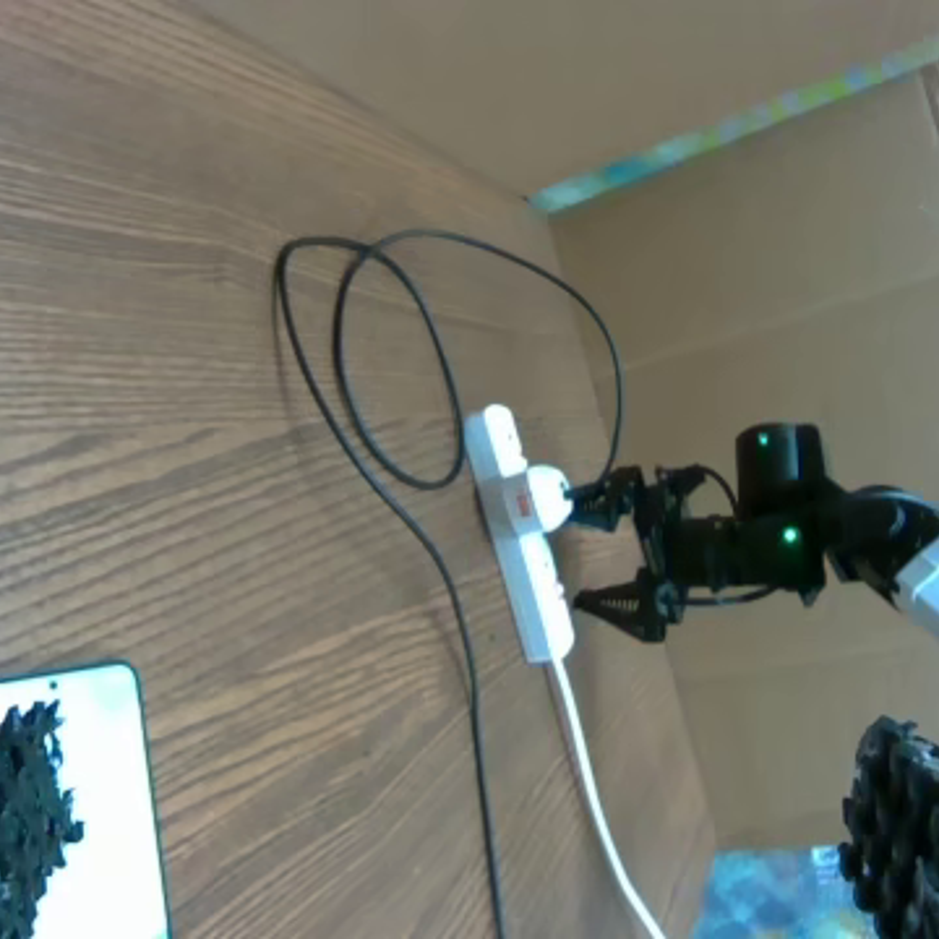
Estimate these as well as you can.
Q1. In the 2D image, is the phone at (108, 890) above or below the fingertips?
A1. Below

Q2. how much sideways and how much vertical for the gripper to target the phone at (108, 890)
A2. Left: 12.6 cm / down: 19.1 cm

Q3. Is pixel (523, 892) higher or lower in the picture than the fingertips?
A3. Lower

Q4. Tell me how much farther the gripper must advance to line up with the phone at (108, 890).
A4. Approximately 13.0 cm

